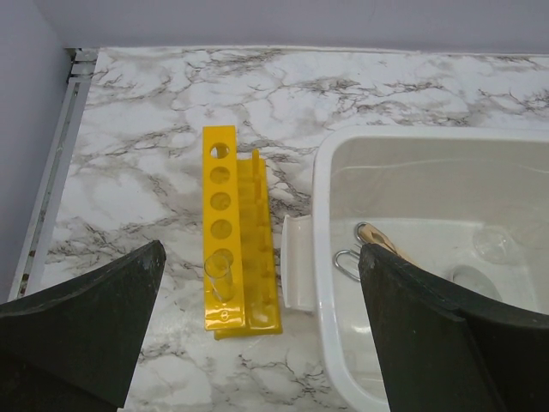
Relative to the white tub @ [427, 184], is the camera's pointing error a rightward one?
no
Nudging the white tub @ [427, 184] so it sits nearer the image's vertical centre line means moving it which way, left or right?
left
